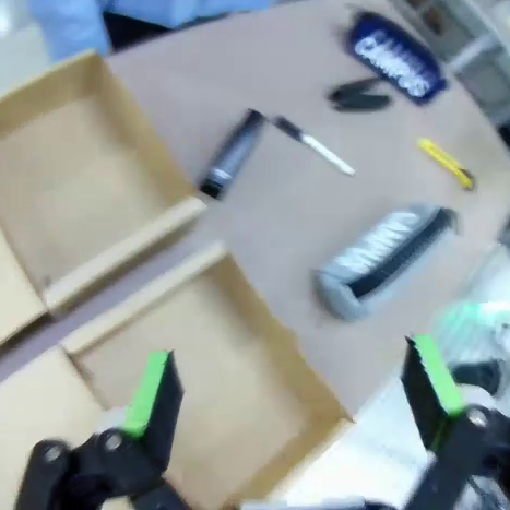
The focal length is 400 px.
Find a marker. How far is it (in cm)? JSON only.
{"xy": [289, 128], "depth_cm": 57.0}
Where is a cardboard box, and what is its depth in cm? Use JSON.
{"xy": [55, 187], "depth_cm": 41.5}
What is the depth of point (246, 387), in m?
0.443
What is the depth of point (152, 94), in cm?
49.8
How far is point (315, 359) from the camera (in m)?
0.489
